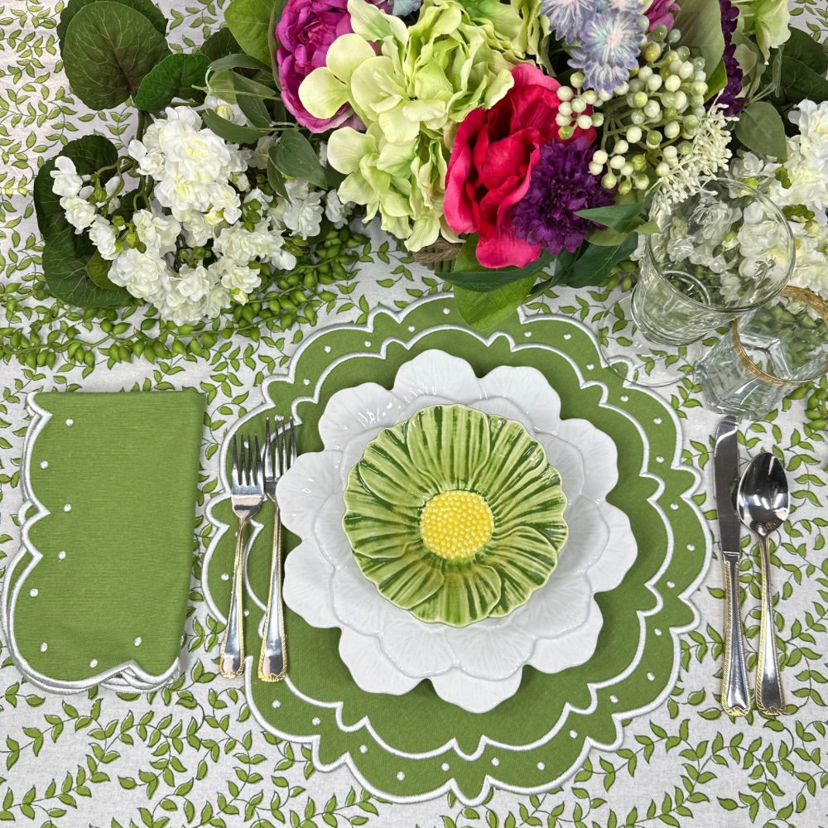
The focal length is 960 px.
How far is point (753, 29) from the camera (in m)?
0.639
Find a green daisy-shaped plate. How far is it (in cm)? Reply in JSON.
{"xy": [455, 514], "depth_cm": 74.2}
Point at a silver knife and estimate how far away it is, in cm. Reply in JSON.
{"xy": [730, 568], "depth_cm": 75.8}
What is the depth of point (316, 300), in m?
0.828
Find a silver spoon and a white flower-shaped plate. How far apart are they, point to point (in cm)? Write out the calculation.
Silver spoon: at (763, 522), depth: about 76.8 cm
White flower-shaped plate: at (486, 641), depth: about 72.9 cm
Offset in the image plane: about 24.2 cm
Depth offset = 76.8 - 72.9 = 3.9 cm
Straight-line distance = sqrt(offset in the image plane^2 + depth offset^2) = sqrt(24.2^2 + 3.9^2) = 24.5 cm
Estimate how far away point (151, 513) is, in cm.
77.5
